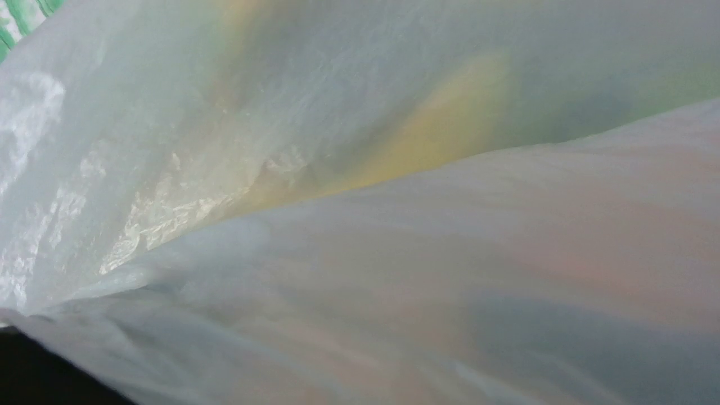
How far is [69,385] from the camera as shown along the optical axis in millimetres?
57

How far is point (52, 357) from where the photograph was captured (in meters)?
0.051
